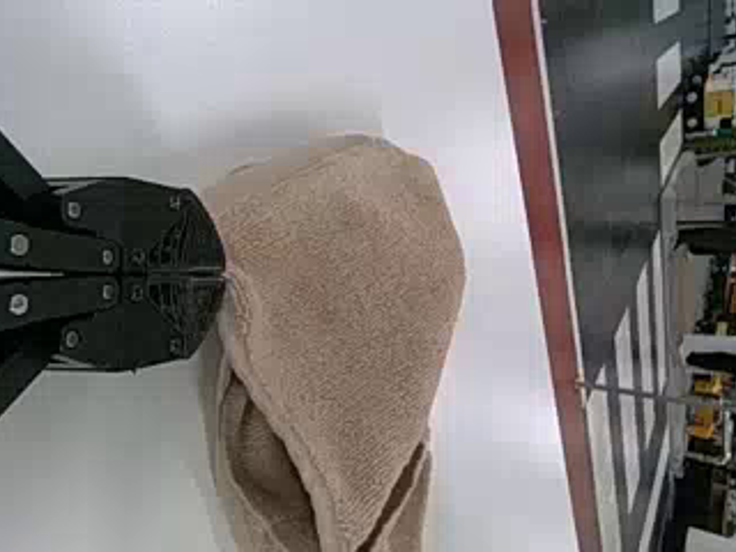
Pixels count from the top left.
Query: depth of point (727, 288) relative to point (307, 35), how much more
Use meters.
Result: 9.41
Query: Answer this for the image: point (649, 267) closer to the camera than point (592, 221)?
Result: no
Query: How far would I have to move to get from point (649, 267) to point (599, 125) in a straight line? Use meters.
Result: 2.49
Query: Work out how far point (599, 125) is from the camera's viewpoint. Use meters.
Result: 3.69
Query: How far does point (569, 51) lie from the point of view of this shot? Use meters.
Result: 3.09
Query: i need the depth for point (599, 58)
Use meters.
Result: 3.63
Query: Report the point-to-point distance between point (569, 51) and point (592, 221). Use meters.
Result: 1.21
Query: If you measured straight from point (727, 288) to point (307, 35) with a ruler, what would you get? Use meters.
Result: 11.98
